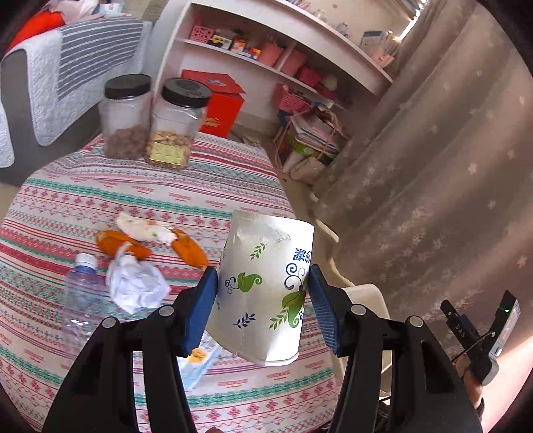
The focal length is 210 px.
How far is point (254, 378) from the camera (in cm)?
22.2
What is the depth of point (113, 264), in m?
0.205
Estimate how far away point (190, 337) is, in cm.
6.5
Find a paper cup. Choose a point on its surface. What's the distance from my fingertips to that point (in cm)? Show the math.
Where the fingertips would meet: at (262, 273), depth ~ 13.1 cm
Paper cup: at (256, 316), depth ~ 9.3 cm
Forward = object depth - fingertip depth = 9.3 - 13.1 = -3.8 cm
Right of the fingertips ~ -0.3 cm
Down from the fingertips ~ 1.2 cm
Total distance = sqrt(forward**2 + right**2 + down**2) = sqrt((-3.8)**2 + (-0.3)**2 + 1.2**2) = 4.0 cm
